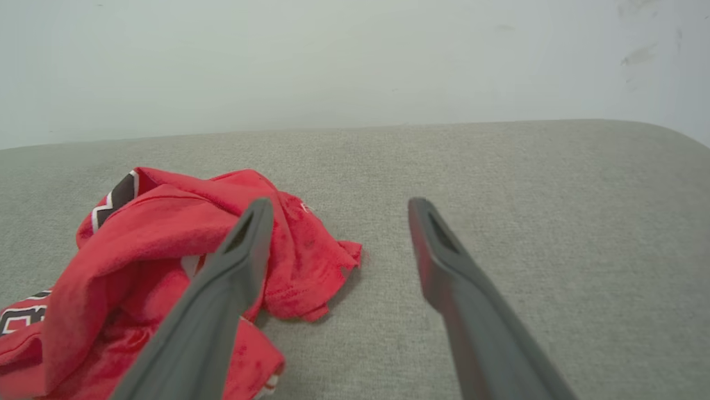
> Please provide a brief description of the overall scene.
A crumpled red cloth with black and white patterned details lies on the left side of a grey, textured surface. Two grey gripper fingers extend into view from the bottom, and a pale wall with a few faint marks stands behind the surface.
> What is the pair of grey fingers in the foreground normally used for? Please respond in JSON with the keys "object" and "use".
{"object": "gripper fingers", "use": "grasping and holding objects"}
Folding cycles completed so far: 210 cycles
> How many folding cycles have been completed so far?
A total of 210 folding cycles have been completed so far.
> What's the distance from my viewpoint to point column 207, row 25, in cm? Answer in a sentence.
From the viewpoint of this photo, point column 207, row 25 is 52.9 cm away.
> Compute the depth of point column 12, row 131 in camera coordinates. (Unit: cm) Answer in a sentence.
The photo places point column 12, row 131 at a depth of 70.2 cm.
> need distance point column 167, row 264 to the garment at column 169, row 234
(Unit: cm) Answer in a sentence.
The direct distance between point column 167, row 264 and the garment at column 169, row 234 works out to 1.6 cm.
> Find the depth of the garment at column 169, row 234. (Unit: cm) Answer in a sentence.
The garment at column 169, row 234 has a depth from the camera of 16.0 cm.
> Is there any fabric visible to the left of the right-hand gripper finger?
Yes, there is.
